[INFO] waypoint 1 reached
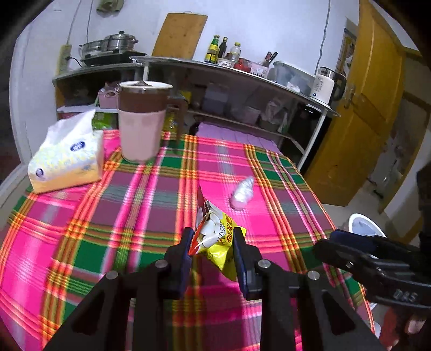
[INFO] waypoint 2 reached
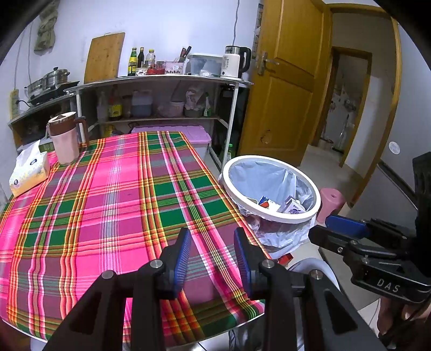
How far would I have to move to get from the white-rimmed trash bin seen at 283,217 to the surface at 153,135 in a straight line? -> 0.460 m.
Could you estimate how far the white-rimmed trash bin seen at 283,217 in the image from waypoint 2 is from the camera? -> 0.272 m.
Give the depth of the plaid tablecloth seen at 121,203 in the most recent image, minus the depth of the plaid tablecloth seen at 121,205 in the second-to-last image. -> 0.065 m.
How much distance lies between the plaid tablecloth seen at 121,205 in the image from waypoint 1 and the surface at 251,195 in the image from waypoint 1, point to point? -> 0.188 m.
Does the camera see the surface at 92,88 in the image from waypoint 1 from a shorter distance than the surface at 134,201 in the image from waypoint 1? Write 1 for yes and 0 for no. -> 0
